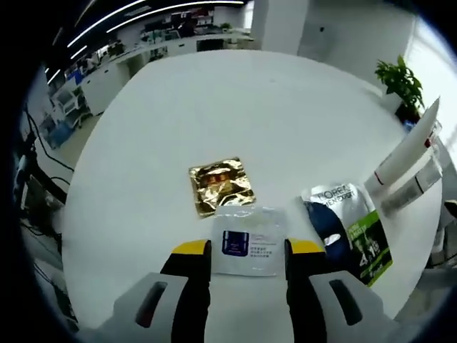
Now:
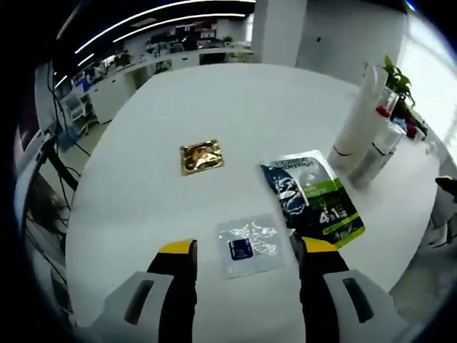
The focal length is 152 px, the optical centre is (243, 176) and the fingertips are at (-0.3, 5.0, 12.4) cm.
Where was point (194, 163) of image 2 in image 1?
[213, 198]
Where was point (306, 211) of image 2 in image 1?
[349, 255]
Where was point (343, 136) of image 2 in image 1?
[390, 166]
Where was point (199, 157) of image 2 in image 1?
[218, 187]
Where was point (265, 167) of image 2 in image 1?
[309, 204]
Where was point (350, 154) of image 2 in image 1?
[389, 184]
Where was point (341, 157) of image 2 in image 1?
[380, 185]
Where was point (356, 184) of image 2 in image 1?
[389, 213]
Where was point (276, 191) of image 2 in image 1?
[322, 235]
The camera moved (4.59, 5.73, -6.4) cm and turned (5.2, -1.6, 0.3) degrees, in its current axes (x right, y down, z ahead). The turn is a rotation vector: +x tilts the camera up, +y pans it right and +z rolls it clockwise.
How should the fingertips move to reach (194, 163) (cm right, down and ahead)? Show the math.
Same point in image 1: (213, 198)
Lens distortion: small
With the camera's turn undone = (213, 198) rotated by (-5.2, 1.6, -0.3) degrees = (217, 212)
Parallax in y = 212 − 163 = 49 px
Pixels from centre = 212 − 176 = 36 px
Depth = (focal length × move down − pixels from centre × move ahead) / parallax = (152 × 5.73 − 36 × (-6.4)) / 49 = (870.96 − (-230.4)) / 49 = 1101.36 / 49 = 22.5 cm
Right of the camera ≈ -7.5 cm
Down from the camera ≈ -1.9 cm
From the fingertips = (right, down, depth) − fingertips = (-7.5, -1.9, 22.5) − (-0.3, 5.0, 12.4) = (-7.2, -6.9, 10.1) cm
Between the fingers? no
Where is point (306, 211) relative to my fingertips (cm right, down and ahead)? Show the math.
Same point in image 1: (349, 255)
Lens distortion: too large to triangulate
Depth by eye ≈ 17.3 cm
Right of the camera ≈ 7.8 cm
Down from the camera ≈ 4.4 cm
From the fingertips = (right, down, depth) − fingertips = (7.8, 4.4, 17.3) − (-0.3, 5.0, 12.4) = (8.1, -0.6, 4.9) cm
Between the fingers? no
